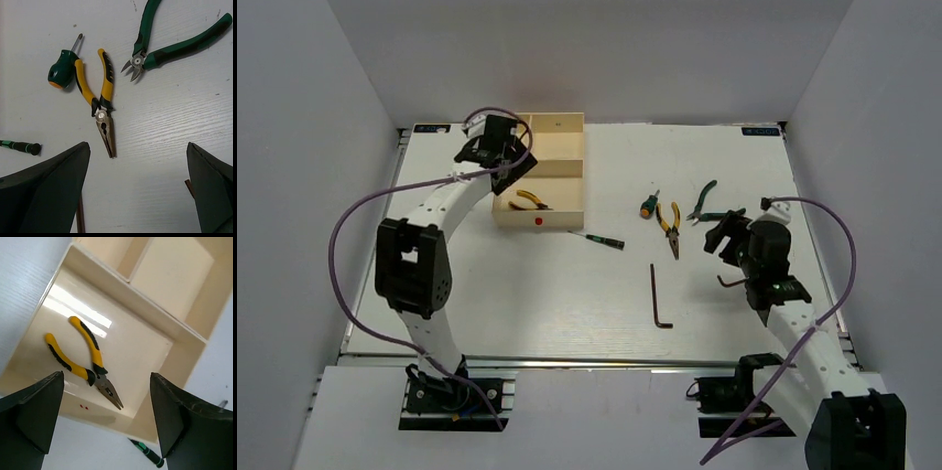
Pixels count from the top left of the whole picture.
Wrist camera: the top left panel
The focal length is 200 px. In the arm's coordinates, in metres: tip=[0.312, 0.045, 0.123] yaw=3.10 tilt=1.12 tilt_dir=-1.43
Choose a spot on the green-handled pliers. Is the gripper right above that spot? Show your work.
Green-handled pliers: pixel (179, 49)
Where the gripper would land: (171, 155)
Gap right in the picture ≈ 0.017 m
Gap up in the picture ≈ 0.134 m
Picture right, in the arm's axes = (cos(yaw), sin(yaw)) = (cos(3.10), sin(3.10)) = (-0.999, 0.042)
Picture up, in the arm's axes = (-sin(yaw), cos(yaw)) = (-0.042, -0.999)
Move = gap right × picture right + gap up × picture up = 0.017 × (-0.999, 0.042) + 0.134 × (-0.042, -0.999) = (-0.023, -0.133) m
Target = tip + move = (0.312, 0.045) + (-0.023, -0.133) = (0.289, -0.088) m
Distance to move = √((-0.023)² + (-0.133)²) = 0.135 m
Lined up (within 0.02 m)? 0.135 ≥ 0.02, so no
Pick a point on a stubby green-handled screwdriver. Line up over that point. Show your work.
Stubby green-handled screwdriver: pixel (62, 71)
Where the gripper would land: (171, 155)
Gap right in the picture ≈ -0.157 m
Gap up in the picture ≈ 0.124 m
Picture right, in the arm's axes = (cos(yaw), sin(yaw)) = (cos(3.10), sin(3.10)) = (-0.999, 0.042)
Picture up, in the arm's axes = (-sin(yaw), cos(yaw)) = (-0.042, -0.999)
Move = gap right × picture right + gap up × picture up = -0.157 × (-0.999, 0.042) + 0.124 × (-0.042, -0.999) = (0.152, -0.130) m
Target = tip + move = (0.312, 0.045) + (0.152, -0.130) = (0.464, -0.085) m
Distance to move = √(0.152² + (-0.130)²) = 0.200 m
Lined up to begin with (within 0.02 m)? 0.200 ≥ 0.02, so no
